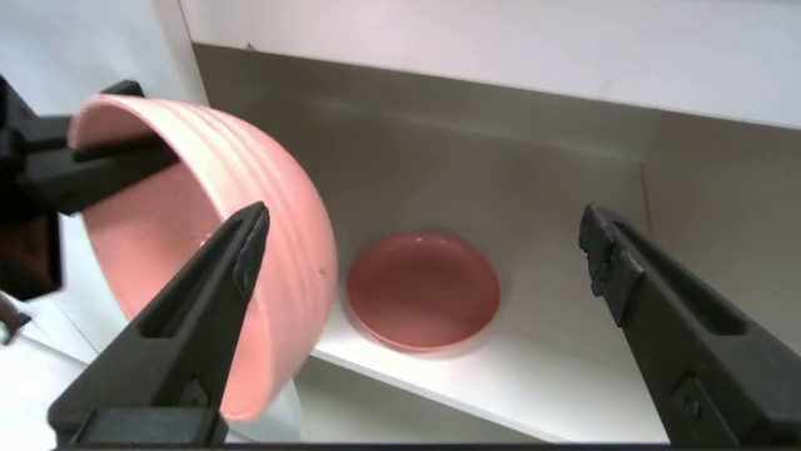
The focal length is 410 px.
Find the true width of the pink plate. Measure in centimetres. Round it. Reply in plain English. The pink plate is approximately 16 cm in width.
What's the range from the camera to the cabinet shelf (centimetres)? Round it. Reply in plain English. From the viewpoint of this photo, the cabinet shelf is 37 cm away.
How far away from the viewer does the pink plate sit (centimetres)? Round it. Reply in plain English. Measured from the camera, the pink plate is 43 cm away.
